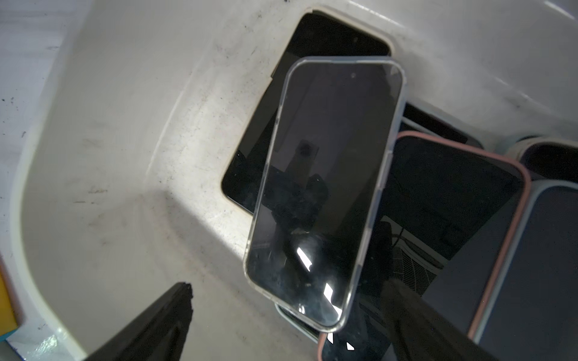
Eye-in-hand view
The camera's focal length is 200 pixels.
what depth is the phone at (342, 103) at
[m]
0.138 metres

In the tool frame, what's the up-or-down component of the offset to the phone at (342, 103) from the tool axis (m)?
Up 0.069 metres

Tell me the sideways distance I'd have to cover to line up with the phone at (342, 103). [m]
Right 0.037 metres

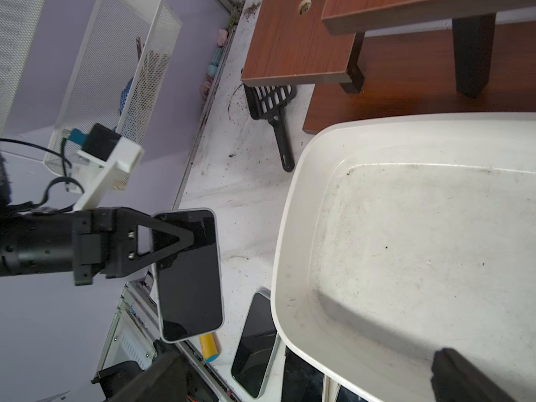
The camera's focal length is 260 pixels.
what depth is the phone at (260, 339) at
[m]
0.449 metres

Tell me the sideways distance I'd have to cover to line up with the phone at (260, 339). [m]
Left 0.081 metres

